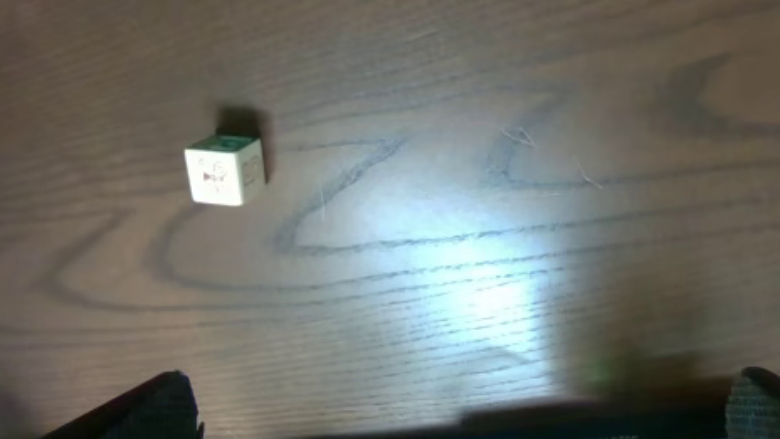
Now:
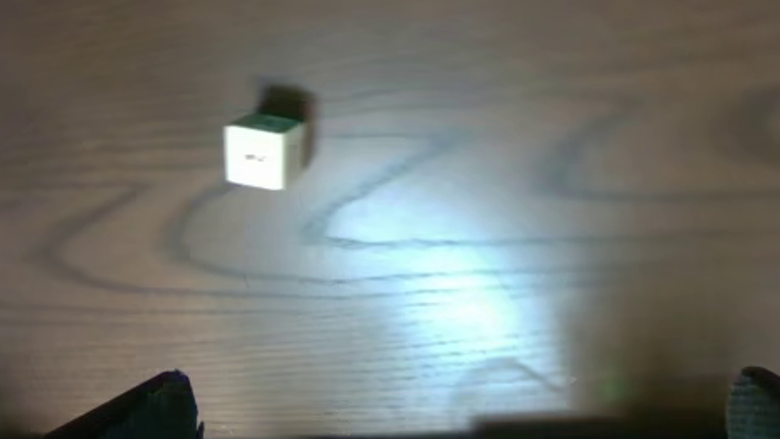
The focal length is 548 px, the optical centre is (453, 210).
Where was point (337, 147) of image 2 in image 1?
[293, 159]
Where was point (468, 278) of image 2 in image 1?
[433, 274]
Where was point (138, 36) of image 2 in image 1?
[101, 72]
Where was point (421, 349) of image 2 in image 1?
[398, 346]
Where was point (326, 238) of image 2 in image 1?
[296, 246]
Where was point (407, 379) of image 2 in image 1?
[390, 376]
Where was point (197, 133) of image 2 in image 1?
[166, 158]
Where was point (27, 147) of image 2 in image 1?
[19, 185]
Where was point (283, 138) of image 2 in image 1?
[236, 157]
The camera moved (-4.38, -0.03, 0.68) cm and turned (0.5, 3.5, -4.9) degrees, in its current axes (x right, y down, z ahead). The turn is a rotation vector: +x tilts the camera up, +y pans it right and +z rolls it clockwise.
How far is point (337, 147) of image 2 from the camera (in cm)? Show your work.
Same point in image 1: (293, 159)
Lens distortion: small
Corrected for the turn = (293, 159) rotated by (-0.5, -3.5, 4.9) degrees = (261, 148)
Parallax in x = 261 − 337 = -76 px
Pixels from centre = 261 − 453 = -192 px
Depth = (focal length × move right − pixels from centre × move ahead) / parallax = (548 × (-4.38) − (-192) × 0.68) / (-76) = (-2400.24 − (-130.56)) / (-76) = -2269.68 / (-76) = 29.9 cm
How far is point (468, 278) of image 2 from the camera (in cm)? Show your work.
Same point in image 1: (433, 274)
Lens distortion: small
Corrected for the turn = (433, 274) rotated by (-0.5, -3.5, 4.9) degrees = (394, 276)
Parallax in x = 394 − 468 = -74 px
Pixels from centre = 394 − 453 = -59 px
Depth = (focal length × move right − pixels from centre × move ahead) / parallax = (548 × (-4.38) − (-59) × 0.68) / (-74) = (-2400.24 − (-40.12)) / (-74) = -2360.12 / (-74) = 31.9 cm
